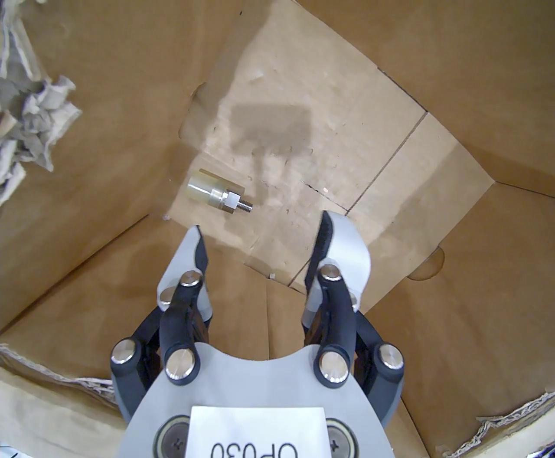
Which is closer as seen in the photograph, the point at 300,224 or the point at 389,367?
the point at 389,367

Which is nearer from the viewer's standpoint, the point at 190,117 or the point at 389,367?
the point at 389,367

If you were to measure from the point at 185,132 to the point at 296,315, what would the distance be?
0.208 meters

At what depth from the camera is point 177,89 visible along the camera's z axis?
0.130m

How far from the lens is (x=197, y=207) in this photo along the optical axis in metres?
0.212

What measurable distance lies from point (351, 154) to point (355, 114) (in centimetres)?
3.4

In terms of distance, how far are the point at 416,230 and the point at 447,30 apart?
0.183 meters

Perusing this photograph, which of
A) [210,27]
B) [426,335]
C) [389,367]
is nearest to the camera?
[389,367]

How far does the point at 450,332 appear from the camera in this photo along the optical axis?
0.177 meters

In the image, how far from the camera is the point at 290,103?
6.91 inches

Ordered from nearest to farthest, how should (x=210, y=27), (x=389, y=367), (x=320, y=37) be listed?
(x=389, y=367) → (x=210, y=27) → (x=320, y=37)

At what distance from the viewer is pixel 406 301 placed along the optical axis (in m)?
0.230

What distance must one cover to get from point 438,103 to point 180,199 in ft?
0.794

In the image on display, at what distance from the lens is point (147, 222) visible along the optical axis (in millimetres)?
200

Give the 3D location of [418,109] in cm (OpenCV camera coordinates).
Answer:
(13.8, -10.4, 17.4)

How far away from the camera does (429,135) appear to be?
182mm

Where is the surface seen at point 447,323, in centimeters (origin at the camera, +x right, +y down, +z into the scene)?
(17.2, 9.3, 18.3)

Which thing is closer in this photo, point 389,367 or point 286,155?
point 389,367

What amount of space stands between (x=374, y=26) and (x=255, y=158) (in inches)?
5.02

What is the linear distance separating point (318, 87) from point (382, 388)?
20.0 cm

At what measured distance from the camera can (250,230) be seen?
221 mm

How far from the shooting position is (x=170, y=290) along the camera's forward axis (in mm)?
84

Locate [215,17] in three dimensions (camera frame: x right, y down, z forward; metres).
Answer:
(-0.030, -0.128, 0.119)
